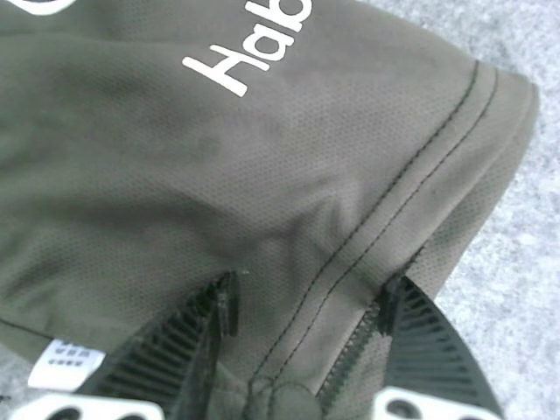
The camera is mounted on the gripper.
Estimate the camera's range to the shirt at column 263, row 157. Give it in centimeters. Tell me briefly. Maybe 11.5 centimetres.
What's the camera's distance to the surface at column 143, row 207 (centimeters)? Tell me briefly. Its depth is about 11.6 centimetres.
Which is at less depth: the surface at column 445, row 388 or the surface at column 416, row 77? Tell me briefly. It looks like the surface at column 445, row 388 is nearer.
